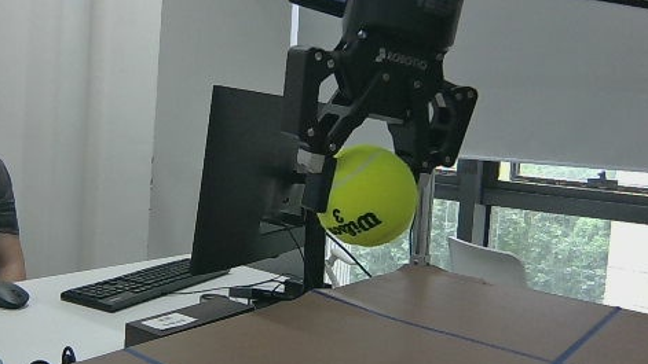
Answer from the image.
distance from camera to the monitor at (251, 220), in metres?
1.183

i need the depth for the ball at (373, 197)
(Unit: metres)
0.399

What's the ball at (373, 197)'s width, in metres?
0.055

